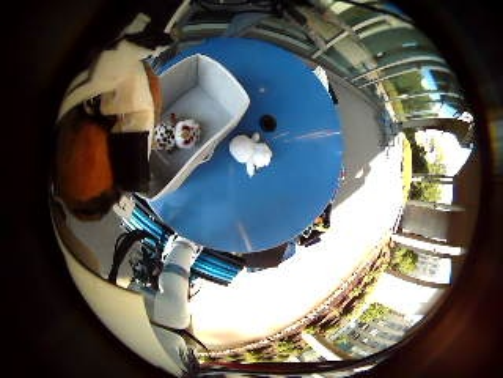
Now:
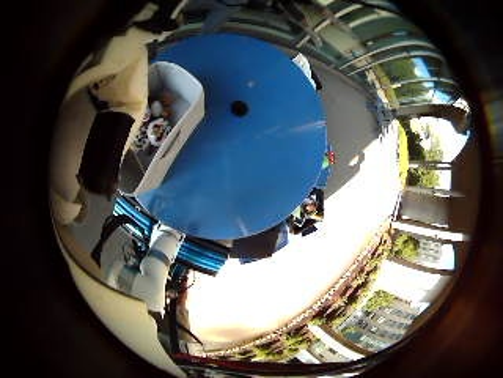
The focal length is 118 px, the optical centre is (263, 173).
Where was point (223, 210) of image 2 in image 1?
[245, 224]
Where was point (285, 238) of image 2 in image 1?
[292, 249]
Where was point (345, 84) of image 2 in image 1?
[356, 96]
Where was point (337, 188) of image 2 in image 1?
[342, 200]
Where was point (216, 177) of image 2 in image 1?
[240, 191]
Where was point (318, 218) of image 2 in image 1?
[323, 230]
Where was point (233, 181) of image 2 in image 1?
[257, 196]
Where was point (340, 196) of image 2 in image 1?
[345, 208]
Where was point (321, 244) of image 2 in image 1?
[323, 256]
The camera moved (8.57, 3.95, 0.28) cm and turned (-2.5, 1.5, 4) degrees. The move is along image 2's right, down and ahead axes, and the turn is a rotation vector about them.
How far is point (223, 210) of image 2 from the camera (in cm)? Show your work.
In image 1: (245, 224)
Lens distortion: small
Corrected for the turn = (245, 224) rotated by (2.5, -1.5, -4) degrees = (246, 219)
Shift in x = 246 - 223 = 23 px
Pixels from centre = 246 - 263 = -17 px
Depth = (focal length · move right - pixels from centre · move ahead) / shift = (118 · 8.57 - (-17) · 0.28) / 23 = (1011.26 - (-4.76)) / 23 = 1016.02 / 23 = 44.2 cm
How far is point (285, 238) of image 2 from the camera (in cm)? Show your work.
In image 1: (292, 249)
Lens distortion: too large to triangulate
Depth by eye ≈ 94.5 cm
